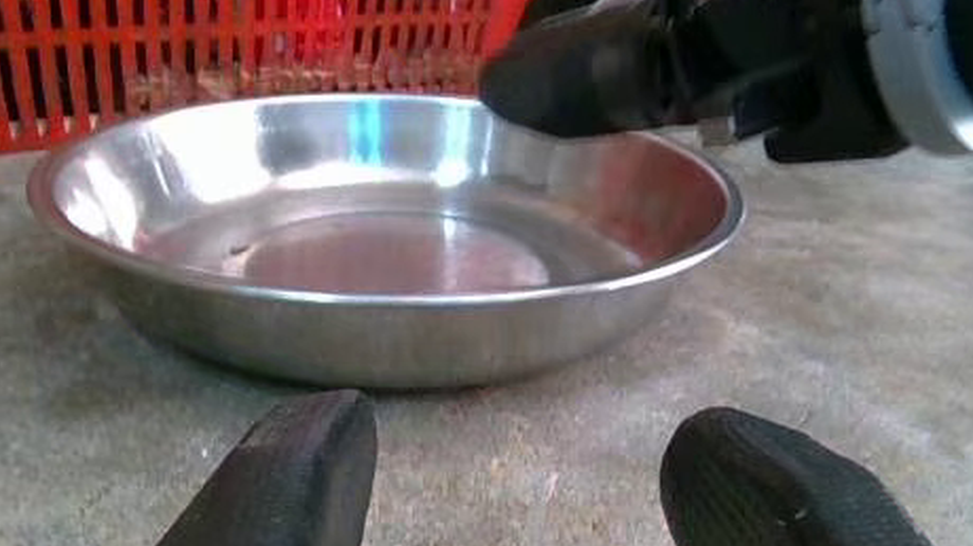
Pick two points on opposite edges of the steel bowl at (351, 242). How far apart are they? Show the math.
Physical size ≈ 12.9 cm
Edges: (68, 242), (726, 242)
Size in the image = 726 - 68 = 658 px
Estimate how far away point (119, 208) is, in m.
0.221
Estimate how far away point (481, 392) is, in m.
0.180
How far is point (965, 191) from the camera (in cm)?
34.2
